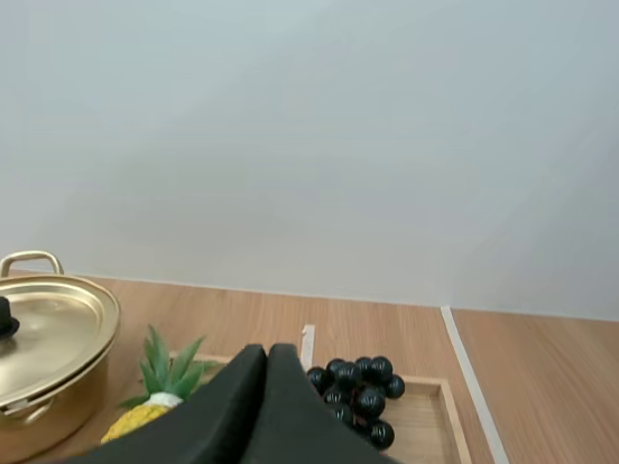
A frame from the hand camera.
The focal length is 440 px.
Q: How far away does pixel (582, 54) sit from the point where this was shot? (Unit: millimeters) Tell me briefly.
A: Estimated at 402 mm.
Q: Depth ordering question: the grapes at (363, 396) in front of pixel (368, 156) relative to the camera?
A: Yes.
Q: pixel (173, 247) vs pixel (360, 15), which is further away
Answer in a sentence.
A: Pixel (173, 247) is further away.
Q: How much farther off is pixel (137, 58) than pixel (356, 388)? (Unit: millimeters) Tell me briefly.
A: Around 97 mm deeper.
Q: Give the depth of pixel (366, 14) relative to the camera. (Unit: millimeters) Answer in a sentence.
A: It's about 399 mm away.
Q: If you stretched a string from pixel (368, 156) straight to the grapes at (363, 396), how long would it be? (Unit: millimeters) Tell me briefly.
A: Roughly 248 mm.
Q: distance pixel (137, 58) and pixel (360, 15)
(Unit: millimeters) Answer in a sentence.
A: The distance is about 218 mm.
